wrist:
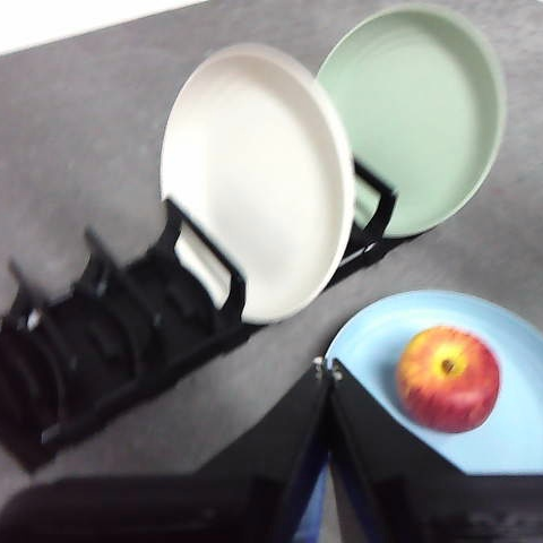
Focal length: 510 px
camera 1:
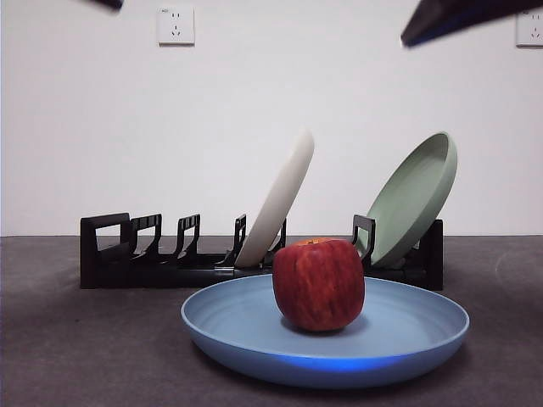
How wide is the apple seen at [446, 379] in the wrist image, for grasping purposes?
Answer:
69mm
